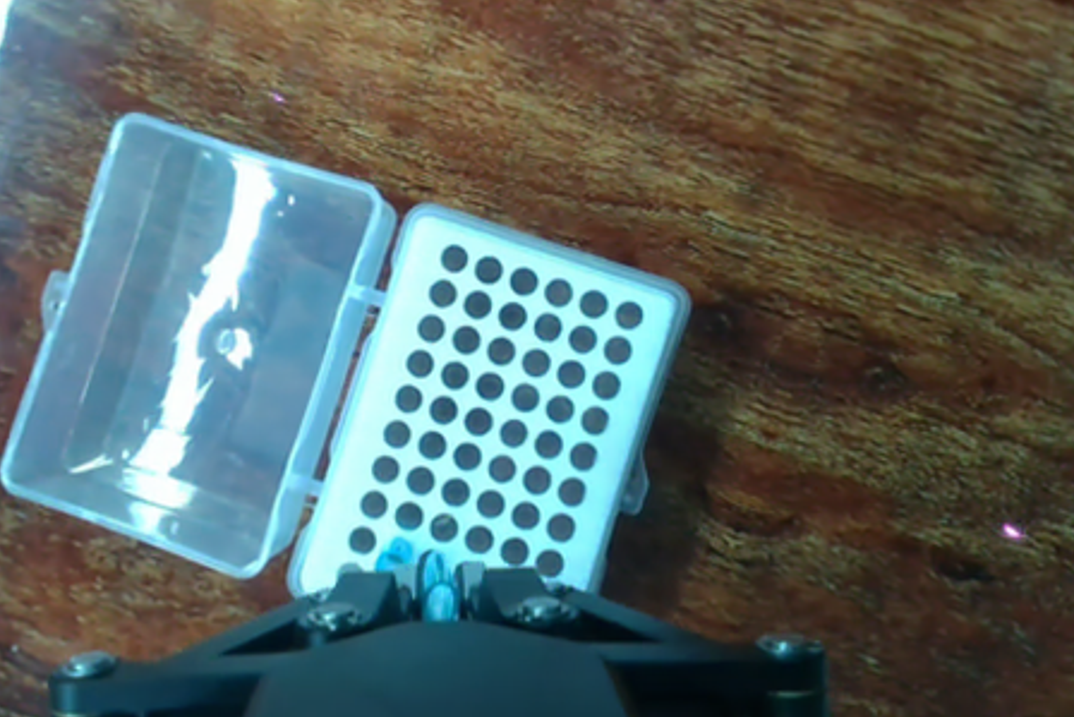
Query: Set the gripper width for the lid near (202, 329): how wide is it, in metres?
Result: About 0.094 metres across.
